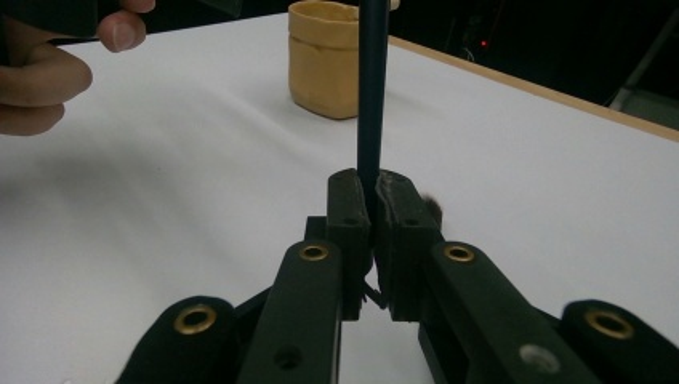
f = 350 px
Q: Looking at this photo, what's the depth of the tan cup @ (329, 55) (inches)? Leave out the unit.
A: 11
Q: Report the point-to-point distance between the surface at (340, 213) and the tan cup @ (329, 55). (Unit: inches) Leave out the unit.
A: 9
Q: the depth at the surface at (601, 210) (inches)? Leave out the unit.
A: 9
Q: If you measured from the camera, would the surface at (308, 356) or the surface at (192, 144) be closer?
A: surface at (308, 356)
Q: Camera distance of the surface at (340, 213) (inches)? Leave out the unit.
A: 3
